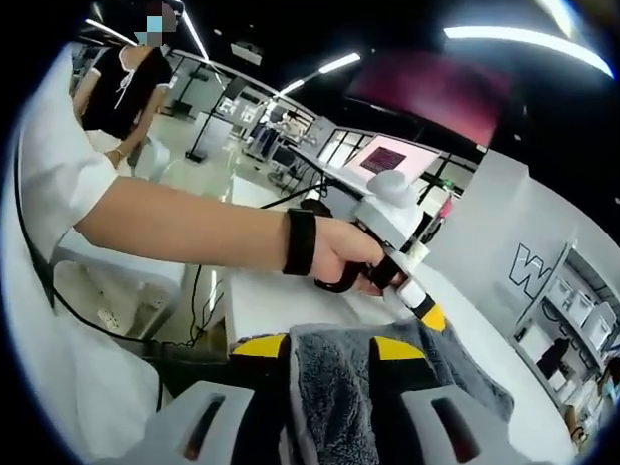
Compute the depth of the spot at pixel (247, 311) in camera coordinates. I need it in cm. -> 15.0
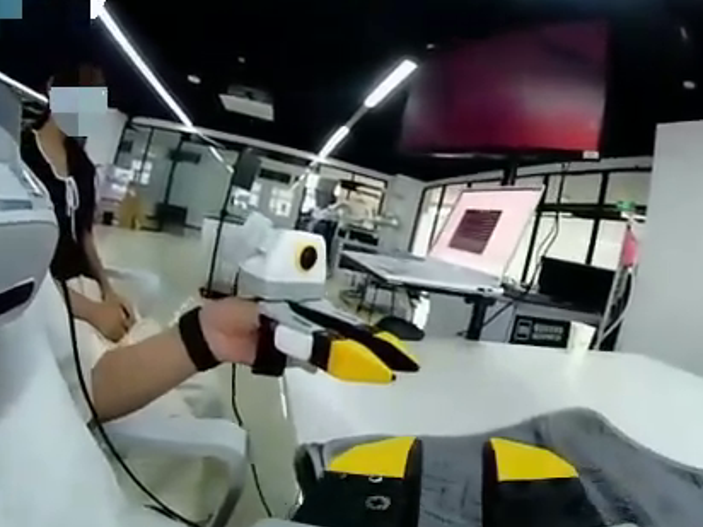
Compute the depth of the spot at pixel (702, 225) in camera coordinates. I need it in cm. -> 166.4
